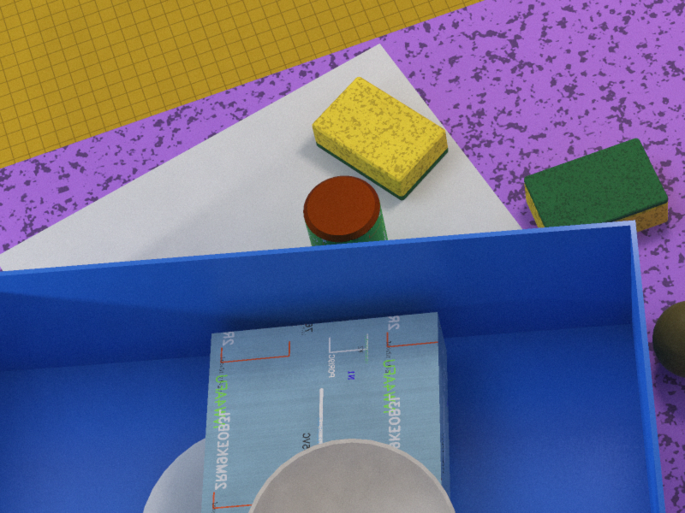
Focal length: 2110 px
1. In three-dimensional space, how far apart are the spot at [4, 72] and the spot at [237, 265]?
I'd say 1.24 metres.
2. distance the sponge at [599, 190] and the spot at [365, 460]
Roughly 0.40 metres.
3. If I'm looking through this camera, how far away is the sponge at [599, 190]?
Estimated at 1.86 metres.
